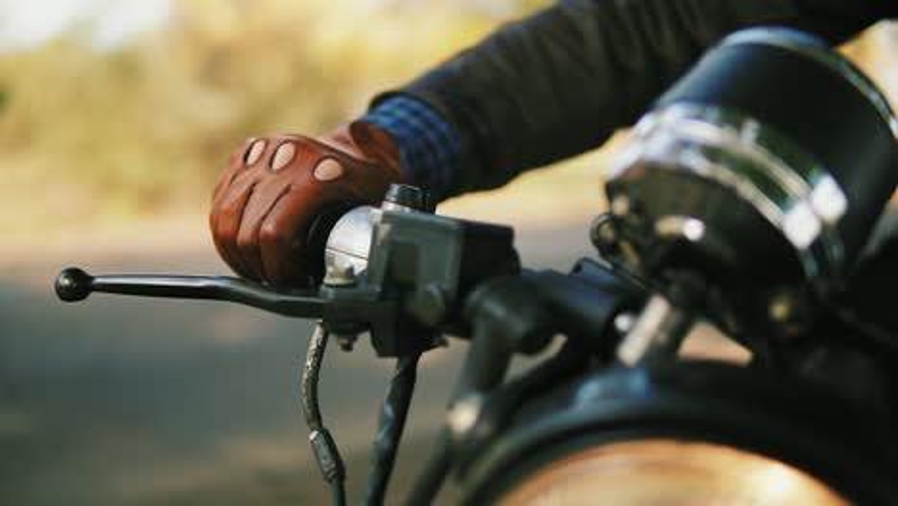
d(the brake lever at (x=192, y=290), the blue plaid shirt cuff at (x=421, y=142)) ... 24 cm
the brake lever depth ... 109 cm
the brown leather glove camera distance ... 111 cm
